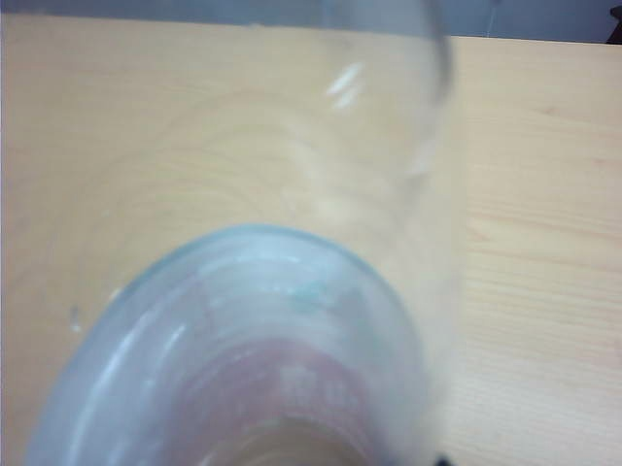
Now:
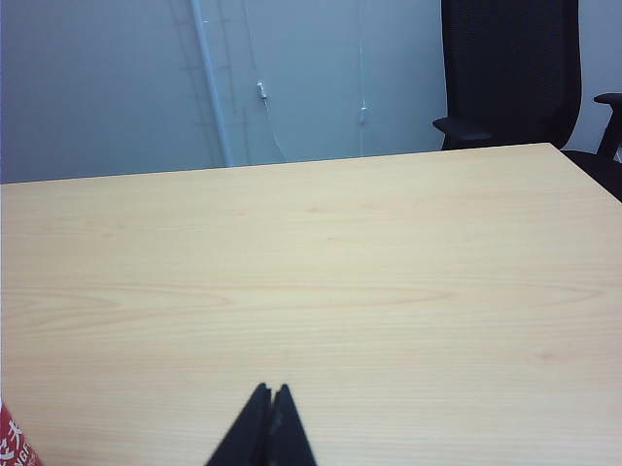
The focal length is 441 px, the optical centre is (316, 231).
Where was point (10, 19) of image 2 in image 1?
out of view
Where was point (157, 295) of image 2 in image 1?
[364, 208]
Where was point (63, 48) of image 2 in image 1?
out of view
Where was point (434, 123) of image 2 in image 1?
[612, 11]
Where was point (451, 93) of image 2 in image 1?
out of view
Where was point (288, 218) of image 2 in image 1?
[514, 119]
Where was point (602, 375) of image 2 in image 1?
out of view
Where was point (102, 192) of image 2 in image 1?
[237, 48]
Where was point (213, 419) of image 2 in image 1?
[537, 446]
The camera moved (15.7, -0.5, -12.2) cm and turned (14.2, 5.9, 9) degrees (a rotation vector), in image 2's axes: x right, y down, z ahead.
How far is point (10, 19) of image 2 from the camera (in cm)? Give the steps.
Same point in image 1: out of view, so can't triangulate
Estimated depth ≈ 175.3 cm
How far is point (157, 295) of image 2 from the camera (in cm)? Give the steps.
Same point in image 1: (364, 208)
Lens distortion: small
Corrected for the turn = (364, 208) rotated by (-14.2, -5.9, -9) degrees = (323, 314)
Disparity in x = 323 - 157 = 166 px
Pixels from centre = 323 - 316 = 7 px
Depth = (focal length * move right - pixels from centre * move ahead) / disparity = (441 * 15.7 - 7 * (-12.2)) / 166 = (6923.7 - (-85.4)) / 166 = 7009.1 / 166 = 42.2 cm
